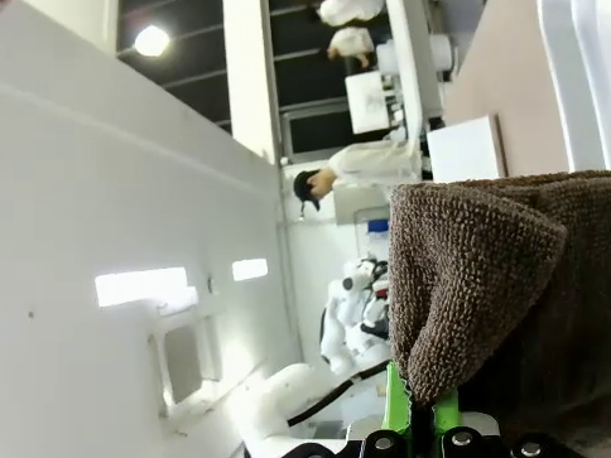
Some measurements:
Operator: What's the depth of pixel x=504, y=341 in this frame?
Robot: 0.106 m
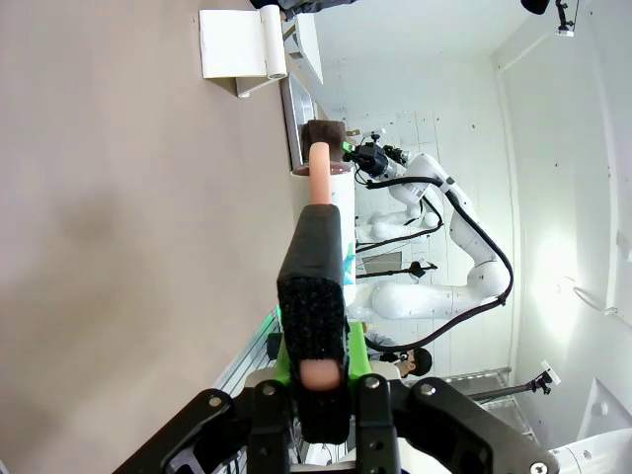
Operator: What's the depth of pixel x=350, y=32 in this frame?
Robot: 3.203 m
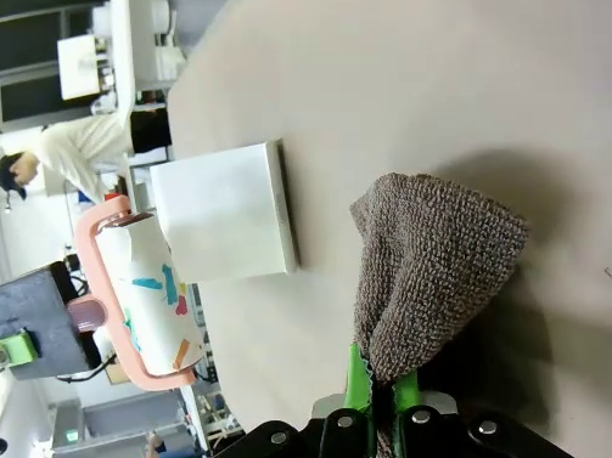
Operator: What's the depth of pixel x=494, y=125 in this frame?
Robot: 0.155 m
